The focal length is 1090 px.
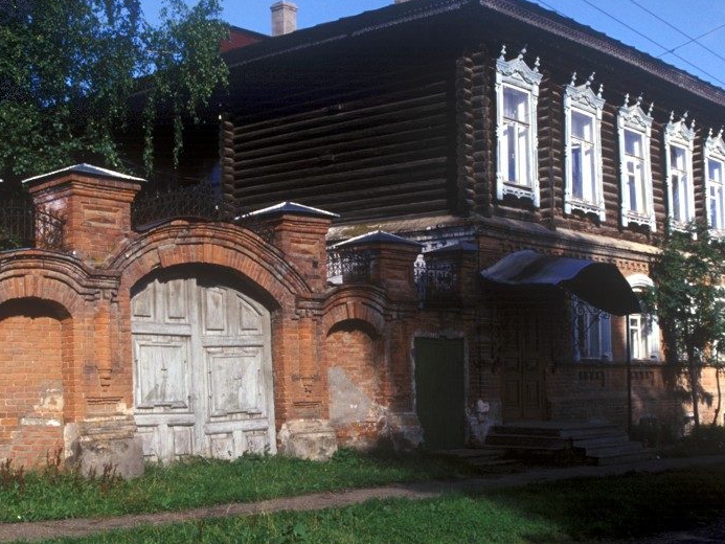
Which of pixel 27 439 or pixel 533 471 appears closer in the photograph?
pixel 27 439

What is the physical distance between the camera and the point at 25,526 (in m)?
9.81

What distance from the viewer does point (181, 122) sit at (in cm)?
2184

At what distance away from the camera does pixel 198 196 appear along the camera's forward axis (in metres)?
14.9

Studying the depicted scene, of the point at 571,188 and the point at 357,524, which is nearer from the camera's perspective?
the point at 357,524

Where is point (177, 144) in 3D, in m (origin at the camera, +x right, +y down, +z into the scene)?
(-3.65, -2.50, 21.35)

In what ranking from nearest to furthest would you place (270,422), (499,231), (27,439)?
(27,439)
(270,422)
(499,231)

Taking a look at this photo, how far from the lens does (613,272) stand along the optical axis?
59.9 feet

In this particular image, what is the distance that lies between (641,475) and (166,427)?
6593mm

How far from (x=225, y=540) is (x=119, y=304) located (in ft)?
16.7

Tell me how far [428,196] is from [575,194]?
12.3ft

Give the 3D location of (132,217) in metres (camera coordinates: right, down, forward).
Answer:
(-3.31, -0.79, 15.61)

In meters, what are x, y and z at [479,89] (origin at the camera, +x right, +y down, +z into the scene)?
(2.02, -3.15, 18.68)

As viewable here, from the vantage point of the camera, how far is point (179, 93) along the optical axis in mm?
20477

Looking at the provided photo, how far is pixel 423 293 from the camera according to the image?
58.2 feet

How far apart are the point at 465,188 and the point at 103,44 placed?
22.3 feet

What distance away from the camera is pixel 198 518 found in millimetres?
10308

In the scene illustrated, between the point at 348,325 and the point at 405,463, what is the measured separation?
7.46 ft

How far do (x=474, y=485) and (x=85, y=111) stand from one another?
10106 mm

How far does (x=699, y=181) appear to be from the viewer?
25.6 metres

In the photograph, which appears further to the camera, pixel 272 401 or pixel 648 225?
pixel 648 225

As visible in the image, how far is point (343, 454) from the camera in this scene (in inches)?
597

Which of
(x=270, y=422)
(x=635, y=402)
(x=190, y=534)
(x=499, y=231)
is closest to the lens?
(x=190, y=534)
